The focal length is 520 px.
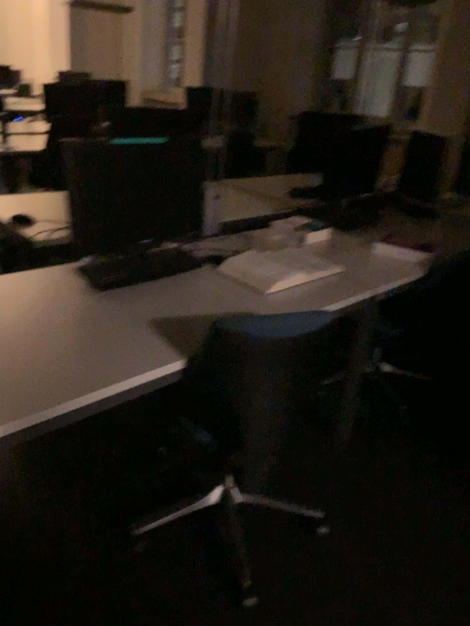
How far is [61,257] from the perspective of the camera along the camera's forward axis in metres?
2.21

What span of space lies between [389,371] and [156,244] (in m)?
1.49

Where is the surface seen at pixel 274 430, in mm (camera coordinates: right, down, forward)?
(111, 343, 1446)

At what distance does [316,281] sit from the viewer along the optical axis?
1.82 meters

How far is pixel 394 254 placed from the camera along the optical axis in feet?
7.14

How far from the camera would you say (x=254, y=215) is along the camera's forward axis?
2.32 meters

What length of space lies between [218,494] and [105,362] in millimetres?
777

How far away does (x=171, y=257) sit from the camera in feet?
6.16

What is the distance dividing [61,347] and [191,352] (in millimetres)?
327

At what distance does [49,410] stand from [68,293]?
579 millimetres

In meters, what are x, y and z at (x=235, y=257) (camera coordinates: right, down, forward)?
(0.00, -0.19, 1.99)

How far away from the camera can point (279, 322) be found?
4.20 ft

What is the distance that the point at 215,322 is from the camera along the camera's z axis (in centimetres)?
136

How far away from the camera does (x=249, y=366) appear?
52.7 inches

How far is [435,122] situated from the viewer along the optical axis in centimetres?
287

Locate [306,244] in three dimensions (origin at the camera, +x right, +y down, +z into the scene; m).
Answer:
(0.30, -0.25, 2.15)
